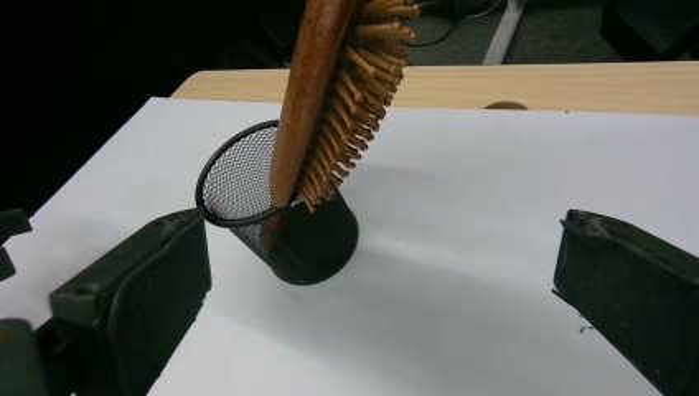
By my estimate, point <559, 103> is 33.7cm from the camera.
By my estimate, point <299, 263> is 25.6cm from the camera.
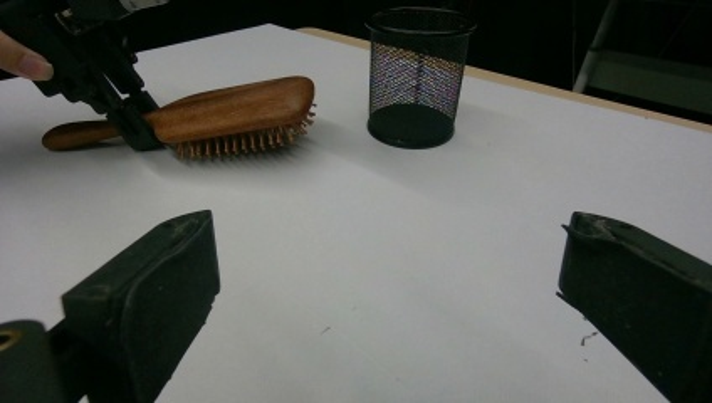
By my estimate, point <422, 251> is 22.7cm from the camera.
By my estimate, point <489, 89> is 43.2cm from the camera.
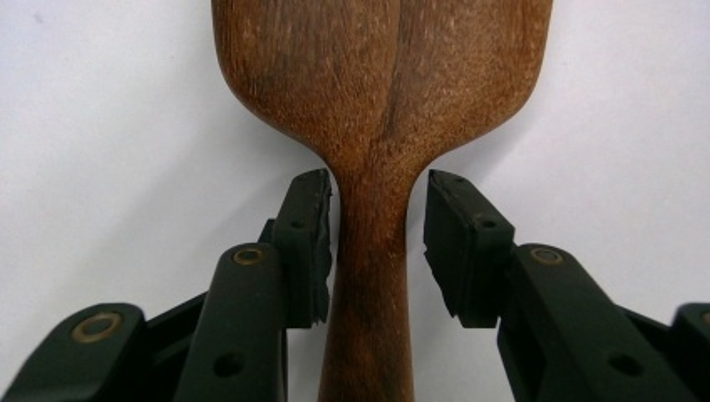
By my estimate, point <374, 77> is 7.4cm from the camera.
By my estimate, point <198, 133> is 11.8cm from the camera.
